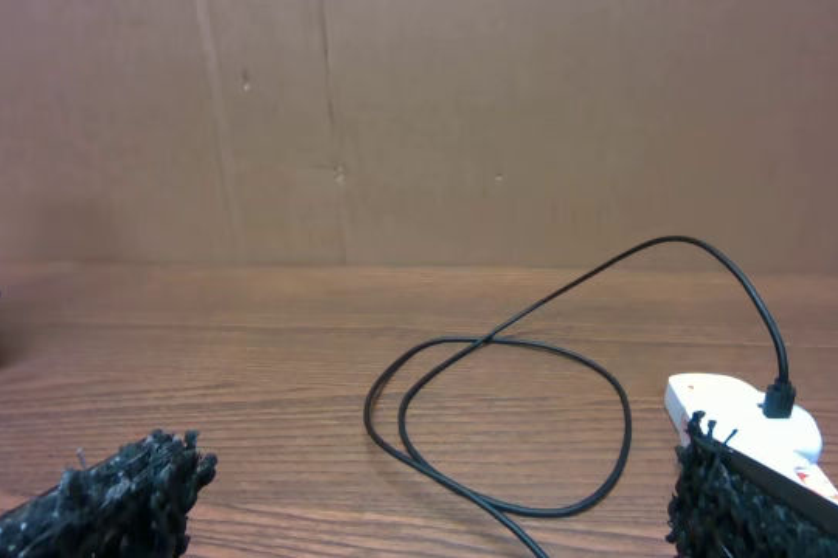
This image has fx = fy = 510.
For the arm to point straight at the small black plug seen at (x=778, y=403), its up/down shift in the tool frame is 11.4 cm down.
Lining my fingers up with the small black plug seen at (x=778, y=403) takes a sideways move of 19.3 cm to the right.
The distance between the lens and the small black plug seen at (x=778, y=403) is 28.7 cm.
